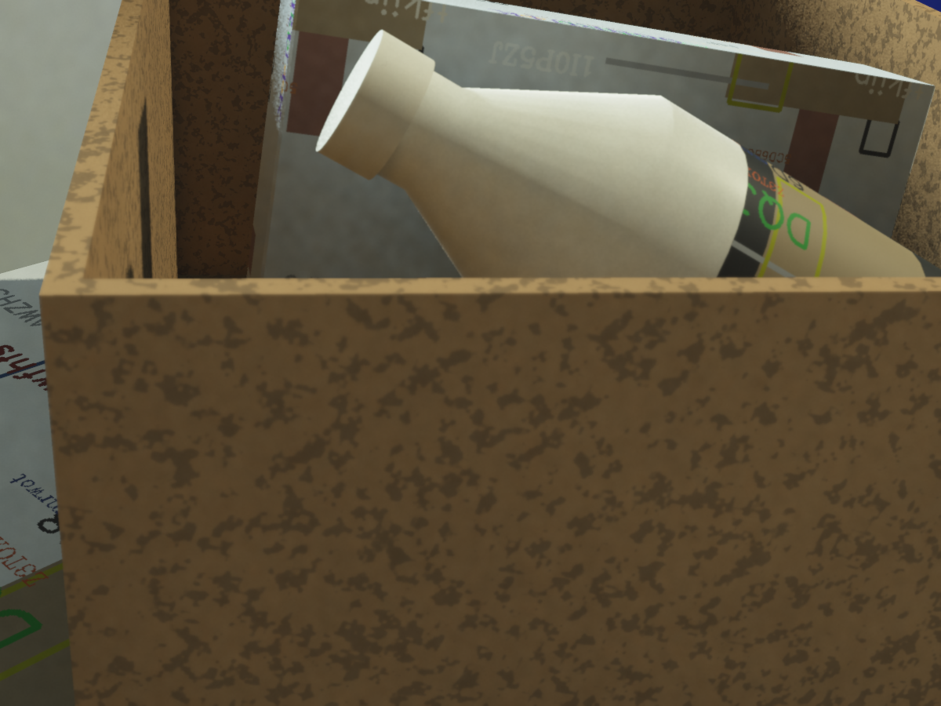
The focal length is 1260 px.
Input: Determine whether the surface at (705, 629) is located at a distance greater than 60 centimeters from the camera. Answer yes or no.
Output: No
Input: How far into the scene is the surface at (438, 148), counting from the camera? (Unit: cm)
Output: Approximately 27.0 centimeters
Input: Distance of the surface at (705, 629) relative to the surface at (902, 219)? (Unit: cm)
Output: Approximately 24.4 centimeters
Input: In this image, is the surface at (902, 219) over 90 centimeters away from the camera? Answer yes or no.
Output: No
Input: Find the depth of the surface at (289, 529). (Unit: cm)
Output: Approximately 20.6 centimeters
Input: Given the surface at (161, 311) and the surface at (848, 516), return the one closer to the camera.
Output: The surface at (161, 311)
Input: Compute the depth of the surface at (391, 193) in camera coordinates. (Unit: cm)
Output: Approximately 33.5 centimeters
